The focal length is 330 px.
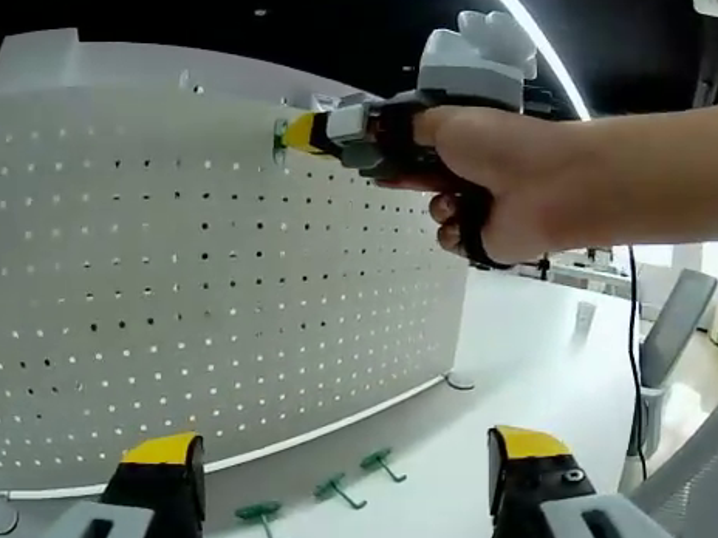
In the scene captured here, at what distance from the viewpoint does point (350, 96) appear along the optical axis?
2.831 m

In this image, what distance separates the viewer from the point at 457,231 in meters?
0.207

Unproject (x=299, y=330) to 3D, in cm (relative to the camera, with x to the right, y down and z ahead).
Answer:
(-6.2, 6.3, 33.2)

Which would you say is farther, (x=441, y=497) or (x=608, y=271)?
(x=608, y=271)

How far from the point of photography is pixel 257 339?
0.986ft

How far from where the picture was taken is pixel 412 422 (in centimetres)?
41.4

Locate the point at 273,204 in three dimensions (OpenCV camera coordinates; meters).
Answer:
(-0.078, -0.059, 0.290)

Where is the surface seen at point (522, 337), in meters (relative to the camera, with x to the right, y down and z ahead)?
(0.438, 0.179, 0.785)

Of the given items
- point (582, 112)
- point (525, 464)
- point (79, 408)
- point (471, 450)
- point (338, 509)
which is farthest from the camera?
point (582, 112)

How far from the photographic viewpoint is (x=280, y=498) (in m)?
0.258

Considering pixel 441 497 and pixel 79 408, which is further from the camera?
pixel 441 497

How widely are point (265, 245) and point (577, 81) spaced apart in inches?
163.48

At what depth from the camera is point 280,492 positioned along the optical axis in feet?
0.874

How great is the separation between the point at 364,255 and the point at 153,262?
227 mm

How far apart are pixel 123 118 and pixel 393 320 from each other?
38.3 cm

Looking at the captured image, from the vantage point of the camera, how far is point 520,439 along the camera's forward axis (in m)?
0.091

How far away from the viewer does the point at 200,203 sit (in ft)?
0.802

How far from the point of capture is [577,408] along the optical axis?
0.426 metres

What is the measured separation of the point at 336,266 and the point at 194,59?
2862mm

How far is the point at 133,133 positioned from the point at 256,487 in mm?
346

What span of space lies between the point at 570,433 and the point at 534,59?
1.542 ft

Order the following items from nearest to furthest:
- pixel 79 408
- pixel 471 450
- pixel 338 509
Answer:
pixel 79 408 → pixel 338 509 → pixel 471 450

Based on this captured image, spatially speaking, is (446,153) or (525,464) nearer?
(525,464)
